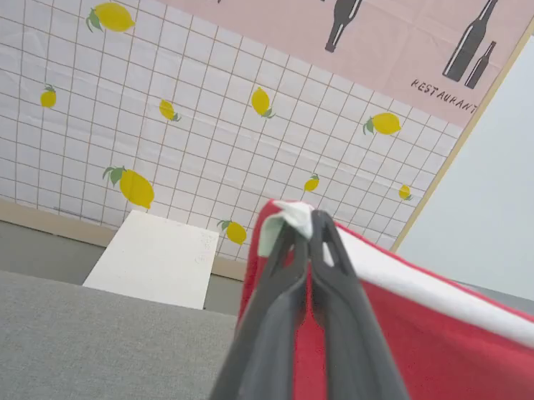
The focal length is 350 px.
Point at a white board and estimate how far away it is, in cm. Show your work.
Pixel: (155, 262)
Edges: (107, 247), (210, 270)
Size in the image = √((210 − 107)² + (270 − 247)²) = 106 px
Physical size ≈ 21.5 cm
Depth = focal length × physical size / size in the image = 350 × 21.5 / 106 = 71.0 cm
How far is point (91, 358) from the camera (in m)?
0.308
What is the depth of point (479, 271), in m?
1.282
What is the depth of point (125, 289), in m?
0.641
